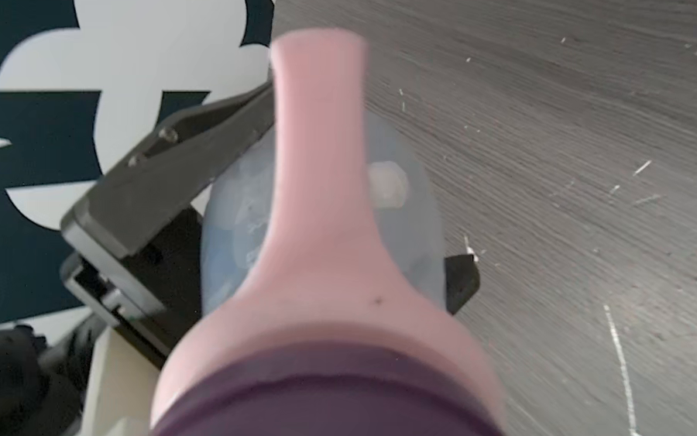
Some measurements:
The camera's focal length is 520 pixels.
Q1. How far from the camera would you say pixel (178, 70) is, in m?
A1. It's about 0.59 meters away.

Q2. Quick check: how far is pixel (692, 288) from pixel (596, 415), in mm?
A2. About 95 millimeters.

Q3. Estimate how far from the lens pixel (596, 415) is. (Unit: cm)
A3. Maybe 32 centimeters.

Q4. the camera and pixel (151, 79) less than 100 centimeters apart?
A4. yes

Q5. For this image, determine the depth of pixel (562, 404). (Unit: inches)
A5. About 13 inches.

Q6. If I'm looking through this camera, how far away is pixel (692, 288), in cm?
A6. Somewhere near 27 centimeters.

